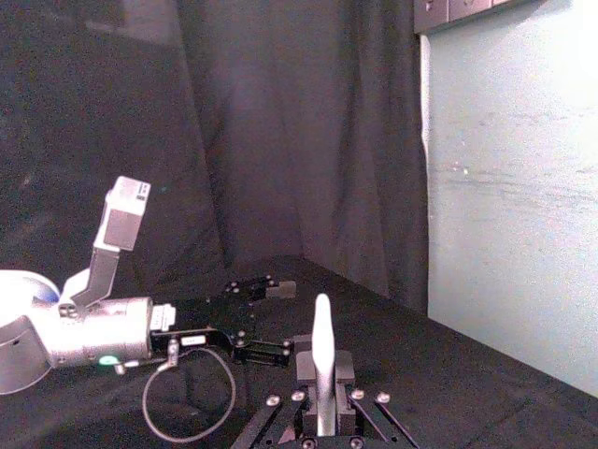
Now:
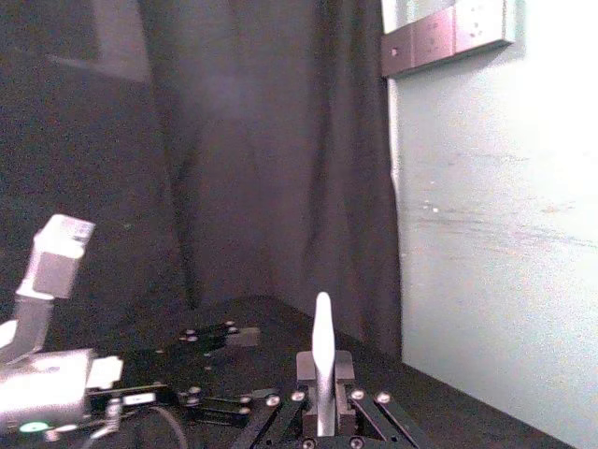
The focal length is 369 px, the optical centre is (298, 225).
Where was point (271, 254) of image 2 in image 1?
[300, 216]
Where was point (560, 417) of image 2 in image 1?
[582, 373]
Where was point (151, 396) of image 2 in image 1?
[202, 338]
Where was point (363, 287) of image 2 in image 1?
[390, 248]
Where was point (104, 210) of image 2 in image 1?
[143, 175]
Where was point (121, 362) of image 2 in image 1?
[174, 309]
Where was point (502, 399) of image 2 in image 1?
[525, 356]
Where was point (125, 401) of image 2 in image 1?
[181, 342]
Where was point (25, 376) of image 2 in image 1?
[98, 318]
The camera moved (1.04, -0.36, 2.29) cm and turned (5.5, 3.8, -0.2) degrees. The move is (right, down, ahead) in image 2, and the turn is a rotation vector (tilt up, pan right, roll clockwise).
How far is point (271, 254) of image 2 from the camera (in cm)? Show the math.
Same point in image 1: (300, 216)
Lens distortion: small
Corrected for the turn = (300, 216) rotated by (-5.5, -3.8, 0.2) degrees = (275, 251)
Parallax in x = 275 - 271 = 4 px, too small to triangulate
Estimated depth ≈ 87.0 cm
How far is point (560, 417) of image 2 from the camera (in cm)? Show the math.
Same point in image 1: (582, 373)
Lens distortion: small
Corrected for the turn = (582, 373) rotated by (-5.5, -3.8, 0.2) degrees = (555, 408)
Parallax in y = 408 - 417 = -9 px, too small to triangulate
Estimated depth ≈ 65.7 cm
